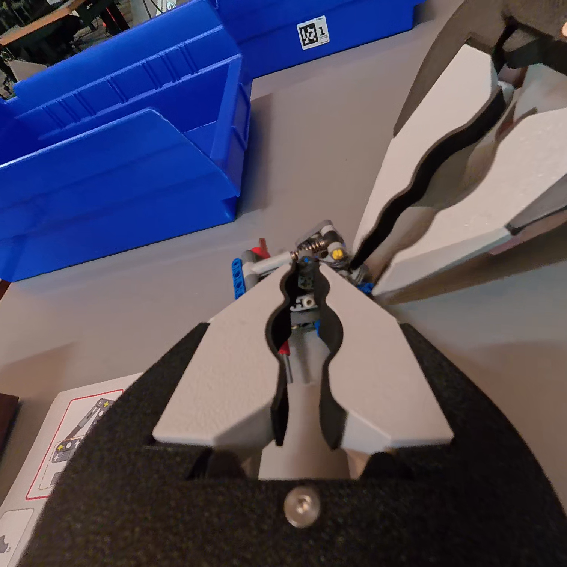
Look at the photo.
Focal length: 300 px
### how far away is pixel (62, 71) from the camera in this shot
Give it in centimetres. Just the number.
35.8

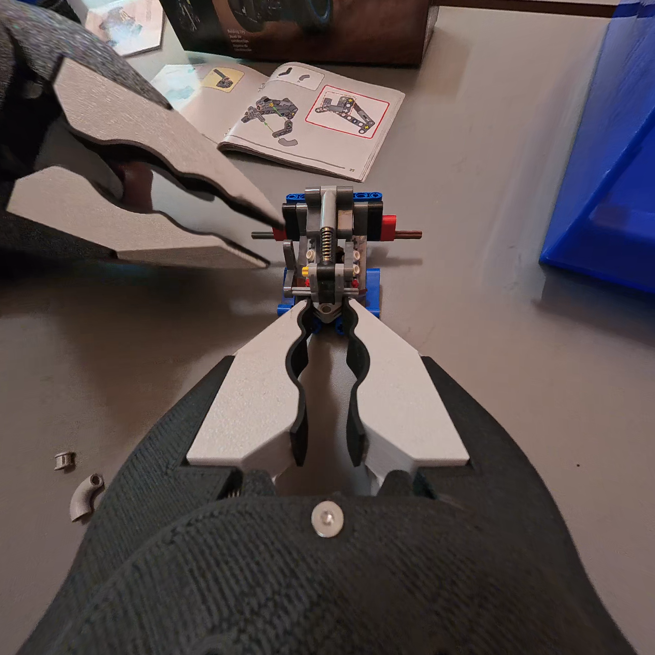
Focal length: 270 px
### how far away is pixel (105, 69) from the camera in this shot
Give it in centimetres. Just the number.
11.2

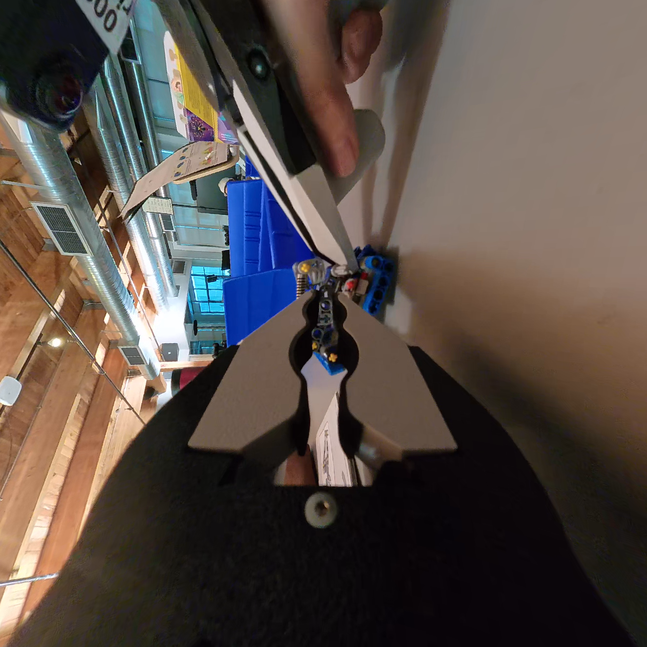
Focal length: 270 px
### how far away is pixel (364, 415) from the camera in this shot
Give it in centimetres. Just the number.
7.2

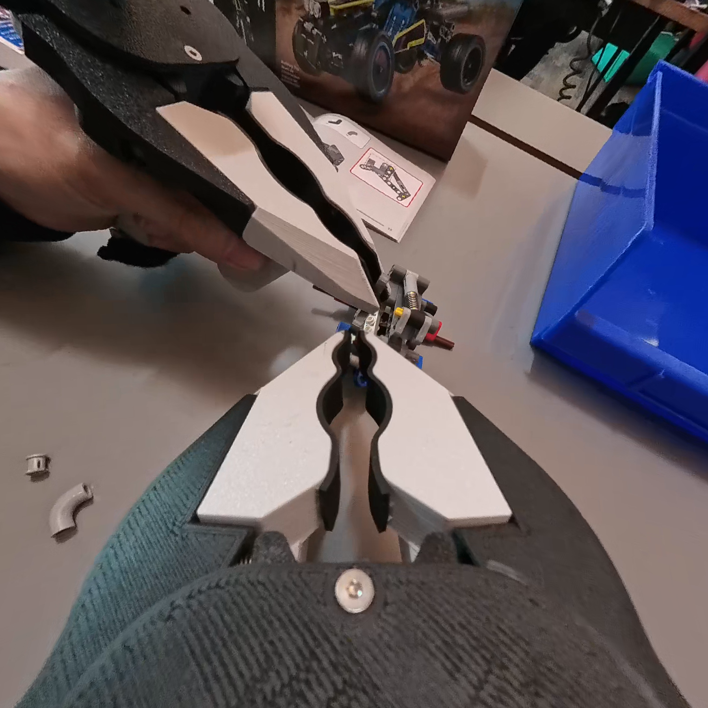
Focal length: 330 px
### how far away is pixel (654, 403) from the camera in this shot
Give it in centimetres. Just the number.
20.9

